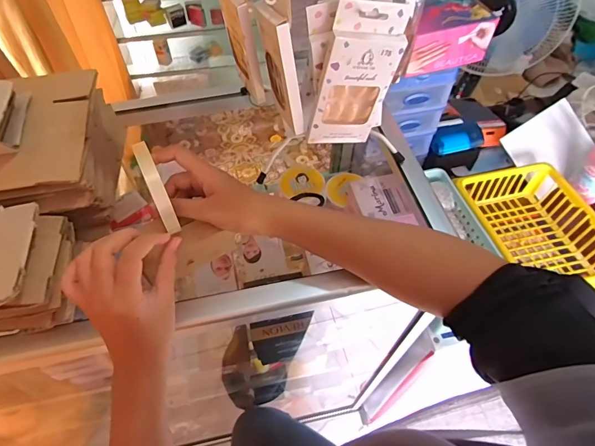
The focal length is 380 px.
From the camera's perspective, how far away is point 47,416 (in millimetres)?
1055

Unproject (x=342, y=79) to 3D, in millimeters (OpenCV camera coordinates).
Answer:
(41, -135, 361)

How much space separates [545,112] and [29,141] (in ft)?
3.108

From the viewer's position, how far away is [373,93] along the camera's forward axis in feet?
1.263

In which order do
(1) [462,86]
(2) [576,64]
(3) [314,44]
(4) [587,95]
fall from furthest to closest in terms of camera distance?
(2) [576,64]
(1) [462,86]
(4) [587,95]
(3) [314,44]

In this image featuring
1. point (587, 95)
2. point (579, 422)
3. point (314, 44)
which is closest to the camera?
point (579, 422)

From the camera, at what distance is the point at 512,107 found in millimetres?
902

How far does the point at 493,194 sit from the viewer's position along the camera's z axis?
2.559 ft

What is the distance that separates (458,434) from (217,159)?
1.763m

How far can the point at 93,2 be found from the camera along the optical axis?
136.5 centimetres

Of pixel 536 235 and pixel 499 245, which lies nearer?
pixel 499 245

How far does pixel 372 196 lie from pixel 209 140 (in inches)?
63.87

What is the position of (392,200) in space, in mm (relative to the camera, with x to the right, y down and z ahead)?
(135, -32, 553)

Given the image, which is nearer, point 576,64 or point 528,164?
point 528,164

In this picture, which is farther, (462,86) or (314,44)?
(462,86)

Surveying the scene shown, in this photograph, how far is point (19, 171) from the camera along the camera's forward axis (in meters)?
0.378

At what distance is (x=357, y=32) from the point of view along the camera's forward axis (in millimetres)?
339

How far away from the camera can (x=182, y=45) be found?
182.1 centimetres

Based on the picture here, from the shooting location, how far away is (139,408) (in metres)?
0.338

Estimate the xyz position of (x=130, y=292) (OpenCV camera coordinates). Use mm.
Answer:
(-141, 58, 314)

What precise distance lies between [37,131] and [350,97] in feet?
1.127

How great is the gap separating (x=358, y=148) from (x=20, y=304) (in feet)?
2.022

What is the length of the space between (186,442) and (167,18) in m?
1.691
